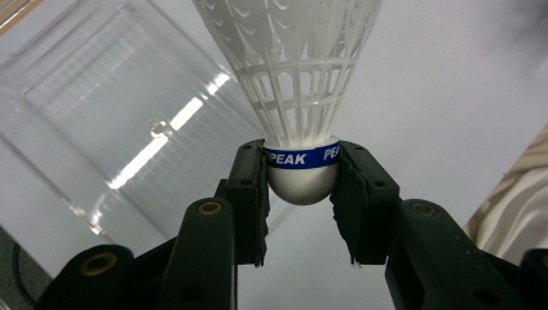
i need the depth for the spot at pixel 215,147 Somewhere near 11.6 inches.
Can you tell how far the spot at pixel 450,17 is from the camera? Roughly 12.9 inches from the viewpoint.
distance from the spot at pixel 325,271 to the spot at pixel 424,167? It's about 6.2 inches.
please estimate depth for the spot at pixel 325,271 Maybe 11.4 inches.
